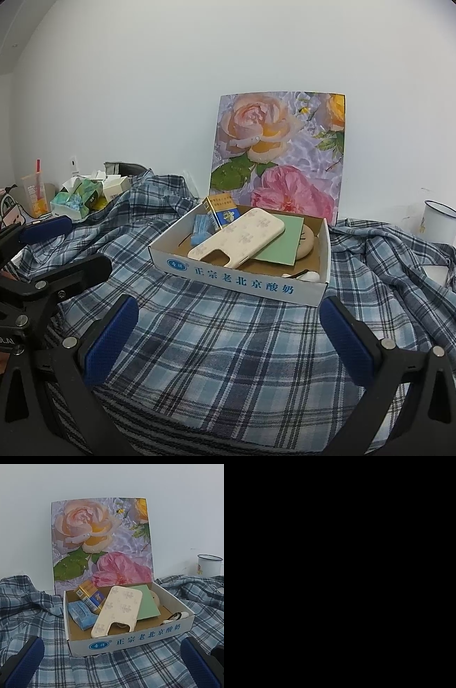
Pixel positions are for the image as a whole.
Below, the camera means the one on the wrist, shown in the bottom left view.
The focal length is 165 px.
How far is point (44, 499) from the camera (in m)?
0.439
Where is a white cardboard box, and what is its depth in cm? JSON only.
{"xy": [134, 641], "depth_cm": 26.4}
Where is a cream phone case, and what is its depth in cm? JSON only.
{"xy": [118, 610], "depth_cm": 32.3}
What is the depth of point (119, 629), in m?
0.318
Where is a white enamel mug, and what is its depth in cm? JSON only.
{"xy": [209, 566], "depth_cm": 52.1}
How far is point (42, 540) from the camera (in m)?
0.484
